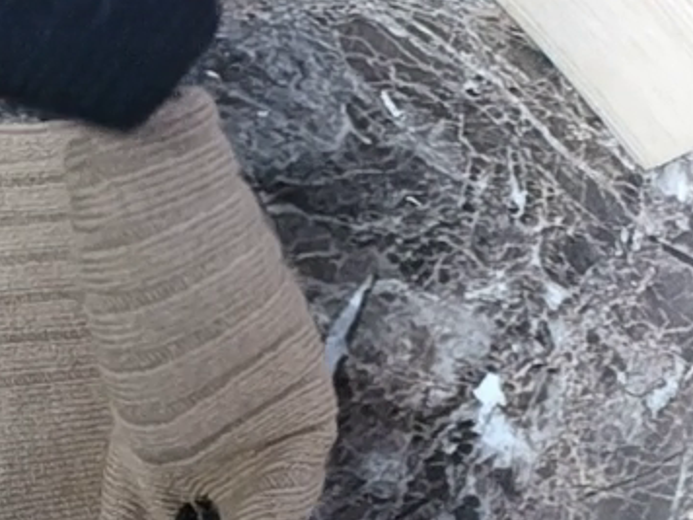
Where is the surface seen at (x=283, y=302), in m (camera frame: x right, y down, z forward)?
(-0.009, 0.006, 0.092)

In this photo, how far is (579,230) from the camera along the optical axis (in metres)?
0.138

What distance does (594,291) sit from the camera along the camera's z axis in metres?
0.136

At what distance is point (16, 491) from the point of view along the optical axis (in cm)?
8.5

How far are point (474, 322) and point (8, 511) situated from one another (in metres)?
0.087

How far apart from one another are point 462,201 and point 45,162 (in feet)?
0.253

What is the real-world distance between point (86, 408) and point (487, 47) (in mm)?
109

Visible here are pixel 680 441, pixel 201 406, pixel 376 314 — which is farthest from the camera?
pixel 680 441

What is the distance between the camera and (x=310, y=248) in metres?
0.116

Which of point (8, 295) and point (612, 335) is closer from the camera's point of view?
point (8, 295)

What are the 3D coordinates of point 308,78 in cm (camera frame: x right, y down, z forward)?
(-0.7, -3.4, 12.3)

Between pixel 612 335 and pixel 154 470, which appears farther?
pixel 612 335

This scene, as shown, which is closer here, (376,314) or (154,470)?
(154,470)

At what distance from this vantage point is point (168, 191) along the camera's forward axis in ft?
0.279

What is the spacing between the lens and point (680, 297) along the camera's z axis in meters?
0.146

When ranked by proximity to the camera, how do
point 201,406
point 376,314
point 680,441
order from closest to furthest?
point 201,406 < point 376,314 < point 680,441

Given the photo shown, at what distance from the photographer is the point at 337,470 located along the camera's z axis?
11.0 cm

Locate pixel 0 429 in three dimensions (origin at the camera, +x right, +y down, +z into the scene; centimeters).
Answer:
(-5.0, 2.5, 8.6)

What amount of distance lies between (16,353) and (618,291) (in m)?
0.119

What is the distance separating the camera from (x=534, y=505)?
0.399 feet

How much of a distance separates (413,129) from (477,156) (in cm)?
1.5

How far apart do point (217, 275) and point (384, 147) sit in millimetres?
51

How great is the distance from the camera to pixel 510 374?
0.125 m
